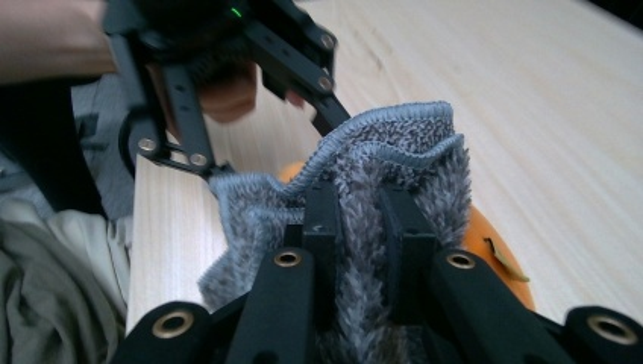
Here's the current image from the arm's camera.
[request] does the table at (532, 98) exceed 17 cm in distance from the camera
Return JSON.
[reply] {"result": true}
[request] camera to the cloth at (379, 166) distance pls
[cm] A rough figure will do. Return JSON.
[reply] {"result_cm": 9}
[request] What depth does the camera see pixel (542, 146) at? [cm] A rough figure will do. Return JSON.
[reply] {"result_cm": 29}
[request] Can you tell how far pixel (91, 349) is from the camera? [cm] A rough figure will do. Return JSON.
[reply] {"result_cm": 27}
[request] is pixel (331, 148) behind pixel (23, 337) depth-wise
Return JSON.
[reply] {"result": false}
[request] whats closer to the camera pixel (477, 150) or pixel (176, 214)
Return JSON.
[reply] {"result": "pixel (176, 214)"}
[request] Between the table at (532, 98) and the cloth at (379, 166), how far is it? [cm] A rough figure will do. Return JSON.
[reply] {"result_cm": 33}
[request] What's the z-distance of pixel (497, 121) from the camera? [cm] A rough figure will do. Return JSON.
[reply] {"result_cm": 32}
